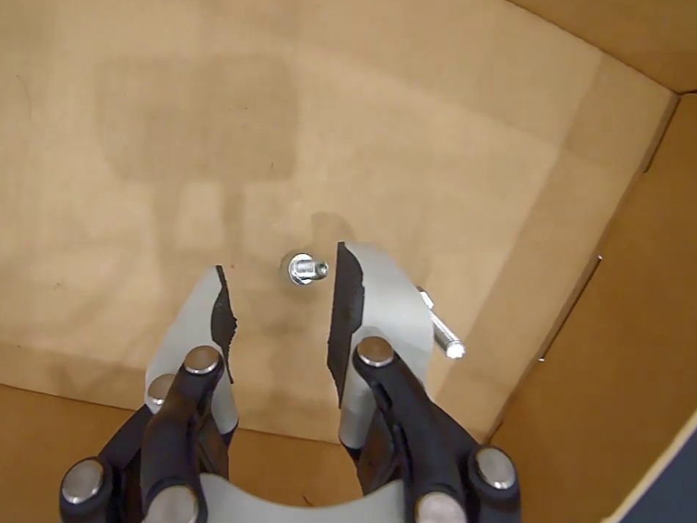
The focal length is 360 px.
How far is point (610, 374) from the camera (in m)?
0.135
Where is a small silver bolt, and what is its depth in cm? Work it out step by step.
Location: (303, 269)
Edge pixels: (288, 274), (323, 261)
Size in pixels = sqrt((323 - 288)^2 + (274 - 261)^2) = 37 px
Actual size: about 1.5 cm
Depth = focal length * actual size / size in pixels = 360 * 1.5 / 37 = 14.6 cm
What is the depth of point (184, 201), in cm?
13.3
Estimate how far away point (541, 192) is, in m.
0.141
